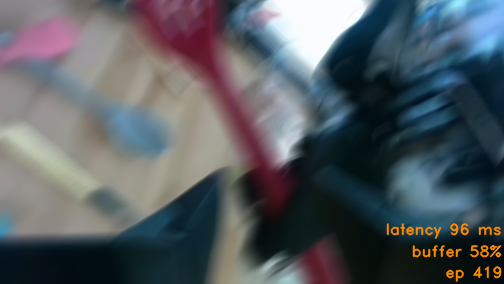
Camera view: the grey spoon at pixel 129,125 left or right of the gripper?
left

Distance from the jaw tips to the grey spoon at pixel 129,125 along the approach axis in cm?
approx. 24.0 cm

